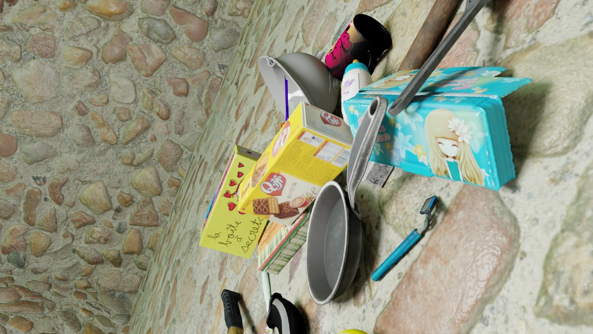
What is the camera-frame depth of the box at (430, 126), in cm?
51.7
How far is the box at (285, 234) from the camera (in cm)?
86.9
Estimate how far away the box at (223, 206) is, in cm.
91.3
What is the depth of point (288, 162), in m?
0.690
